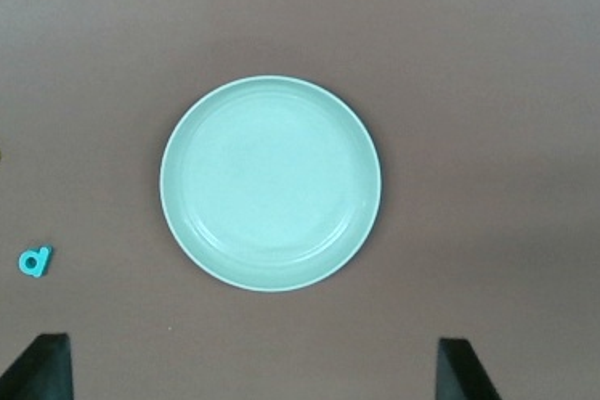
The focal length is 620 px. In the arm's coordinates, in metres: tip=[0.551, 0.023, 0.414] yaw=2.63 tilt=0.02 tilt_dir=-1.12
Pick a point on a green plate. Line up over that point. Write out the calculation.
Green plate: at (270, 182)
Spot straight below the gripper: (292, 144)
Gap right in the image ~ -0.021 m
Gap up in the image ~ -0.035 m
Image right, in the arm's axes = (cos(yaw), sin(yaw)) = (cos(2.63), sin(2.63)) = (-0.872, 0.490)
Image up, in the arm's axes = (-sin(yaw), cos(yaw)) = (-0.490, -0.872)
Move = gap right * image right + gap up * image up = -0.021 * (-0.872, 0.490) + (-0.035) * (-0.490, -0.872) = (0.035, 0.020) m
Target = tip + move = (0.551, 0.023) + (0.035, 0.020) = (0.586, 0.043) m
Distance to move = sqrt(0.035**2 + 0.020**2) = 0.040 m
Lined up to begin with (within 0.02 m)? 0.040 >= 0.02, so no
